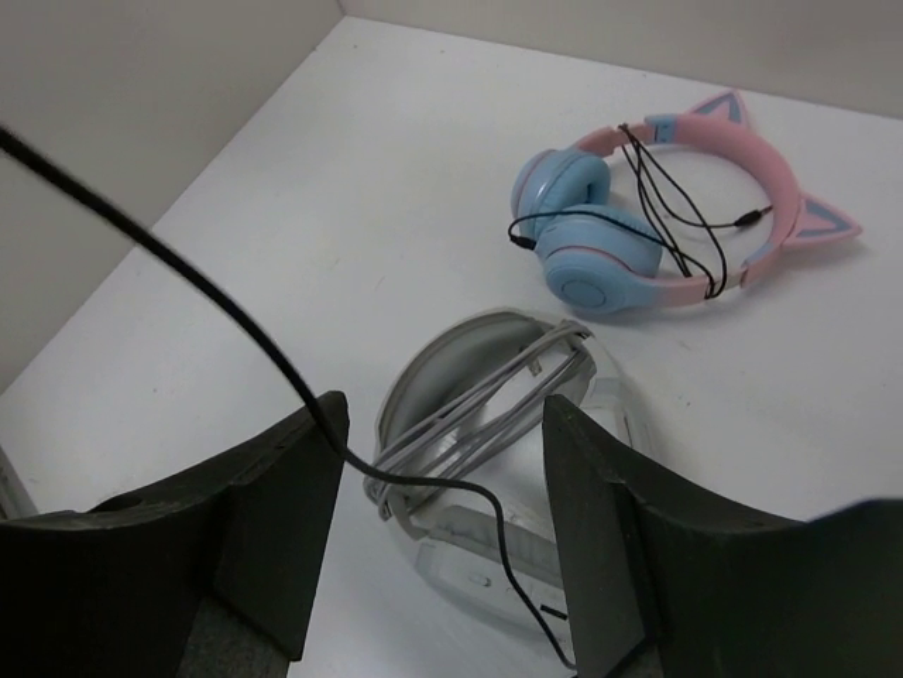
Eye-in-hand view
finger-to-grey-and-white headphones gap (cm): 25
